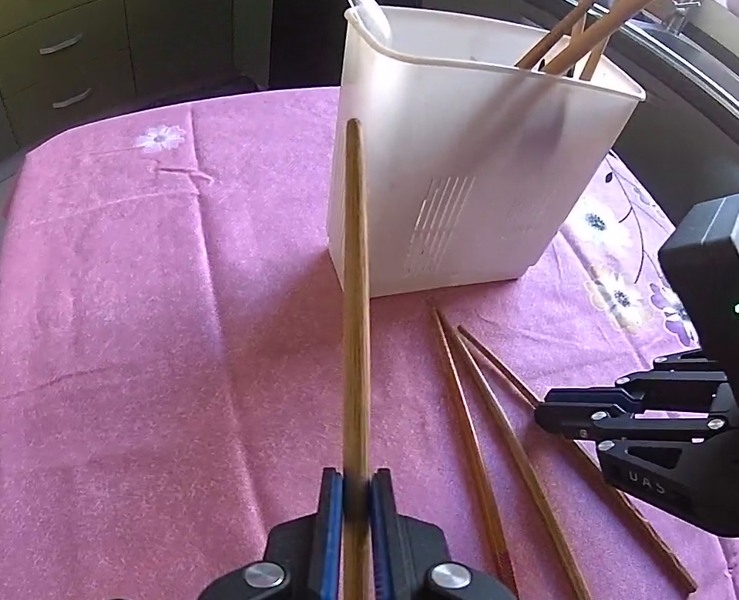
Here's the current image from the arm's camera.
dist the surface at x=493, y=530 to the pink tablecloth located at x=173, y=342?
200 mm
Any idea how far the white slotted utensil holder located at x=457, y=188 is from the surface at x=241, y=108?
269 mm
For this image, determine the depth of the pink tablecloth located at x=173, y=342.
251 mm
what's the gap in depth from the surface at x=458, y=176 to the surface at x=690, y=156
417 mm
